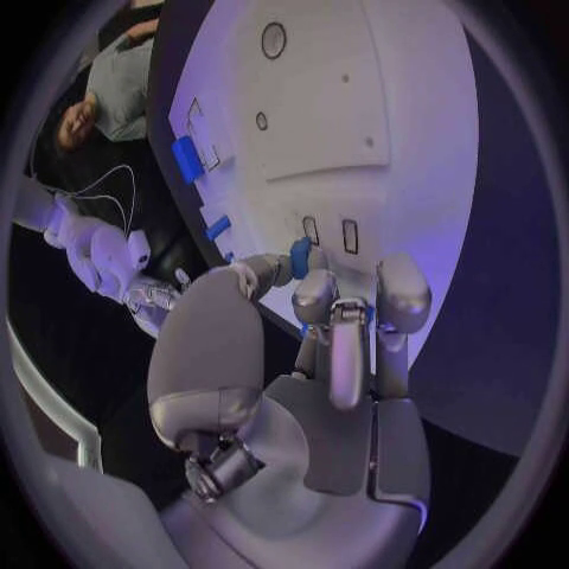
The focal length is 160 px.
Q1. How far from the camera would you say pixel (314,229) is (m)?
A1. Pixel (314,229) sits 0.139 m from the camera.

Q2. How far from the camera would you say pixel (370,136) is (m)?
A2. Pixel (370,136) sits 0.069 m from the camera.

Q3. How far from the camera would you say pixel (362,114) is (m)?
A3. Pixel (362,114) sits 0.064 m from the camera.

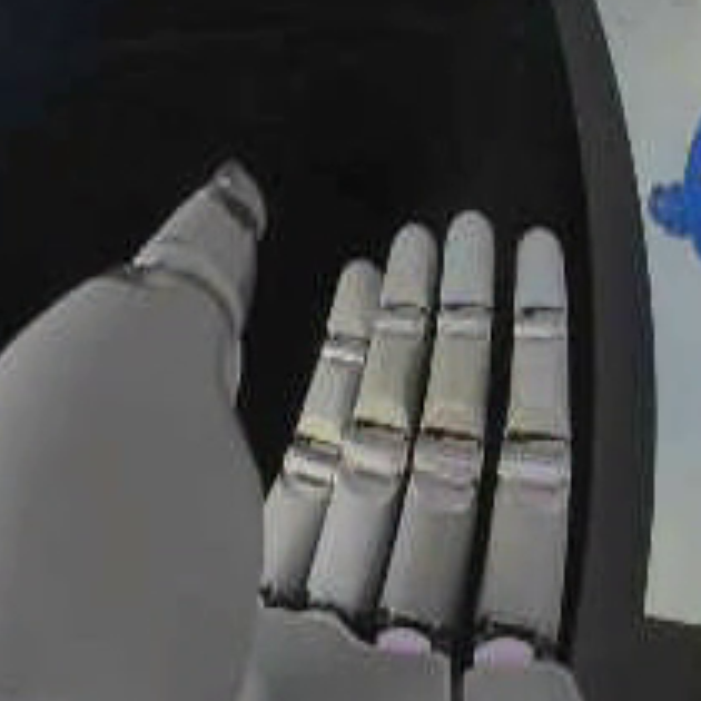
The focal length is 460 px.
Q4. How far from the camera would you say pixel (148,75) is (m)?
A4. Pixel (148,75) sits 0.775 m from the camera.

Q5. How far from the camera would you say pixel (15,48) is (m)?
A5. Pixel (15,48) sits 0.791 m from the camera.

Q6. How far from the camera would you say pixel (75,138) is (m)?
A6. Pixel (75,138) sits 0.727 m from the camera.

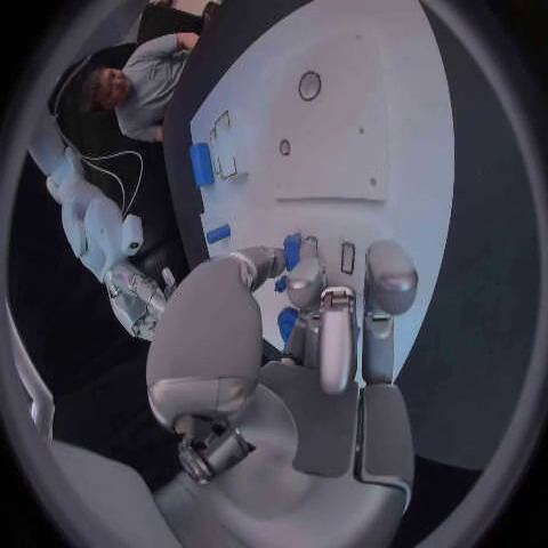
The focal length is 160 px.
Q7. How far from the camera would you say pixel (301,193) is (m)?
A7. Pixel (301,193) sits 0.137 m from the camera.

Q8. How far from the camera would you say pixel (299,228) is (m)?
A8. Pixel (299,228) sits 0.157 m from the camera.

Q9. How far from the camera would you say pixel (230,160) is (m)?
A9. Pixel (230,160) sits 0.167 m from the camera.

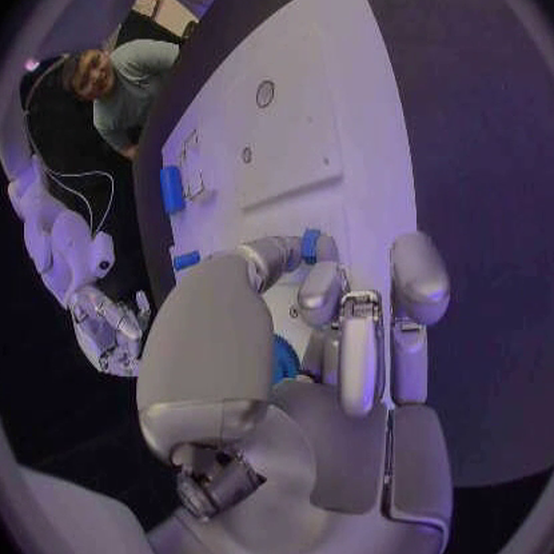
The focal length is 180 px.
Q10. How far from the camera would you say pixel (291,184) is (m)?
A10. Pixel (291,184) sits 0.146 m from the camera.

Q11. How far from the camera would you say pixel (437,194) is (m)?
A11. Pixel (437,194) sits 0.091 m from the camera.

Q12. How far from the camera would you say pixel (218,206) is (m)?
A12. Pixel (218,206) sits 0.219 m from the camera.

